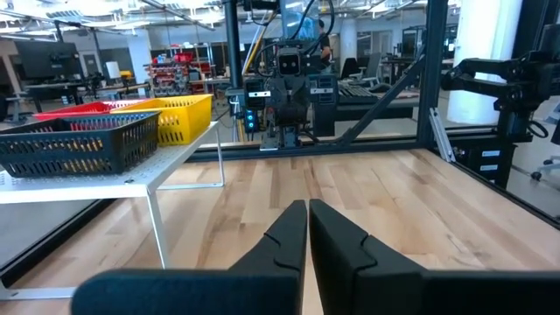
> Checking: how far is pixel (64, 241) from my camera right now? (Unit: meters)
about 0.439 meters
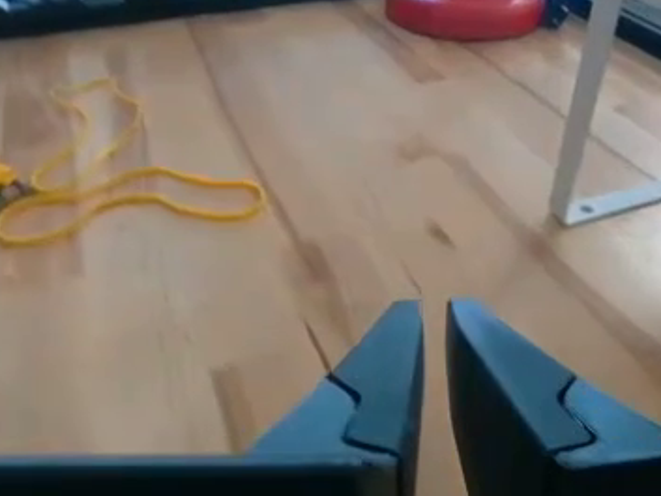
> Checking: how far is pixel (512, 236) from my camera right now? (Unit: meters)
about 0.310 meters
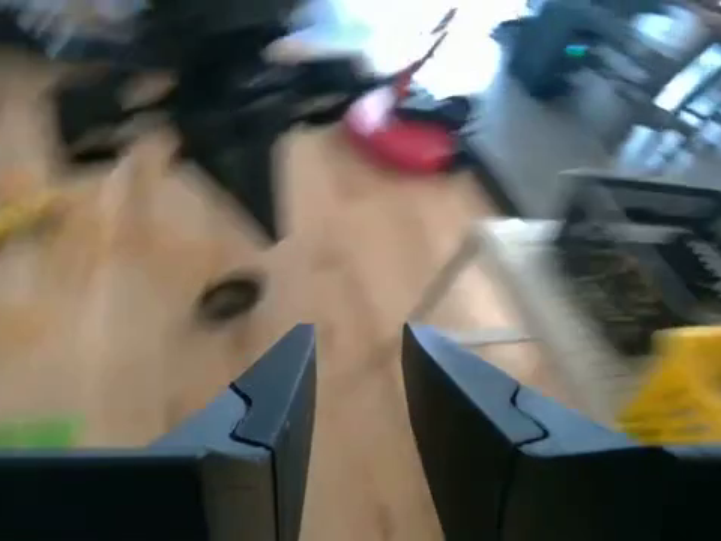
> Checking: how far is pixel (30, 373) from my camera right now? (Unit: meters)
about 0.289 meters
